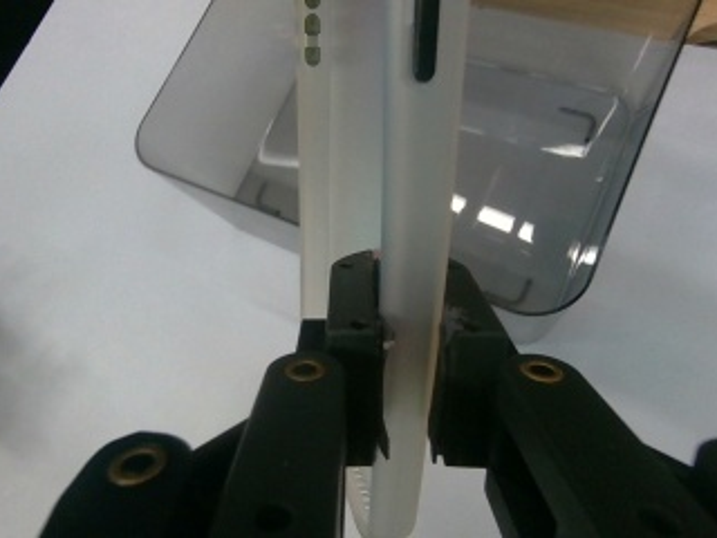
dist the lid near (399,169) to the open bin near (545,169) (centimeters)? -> 25.2 cm
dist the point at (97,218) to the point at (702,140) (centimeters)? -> 41.0 cm
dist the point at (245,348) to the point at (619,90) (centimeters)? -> 27.9 cm
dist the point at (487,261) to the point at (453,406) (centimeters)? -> 21.8 cm
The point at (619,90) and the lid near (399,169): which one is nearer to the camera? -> the lid near (399,169)
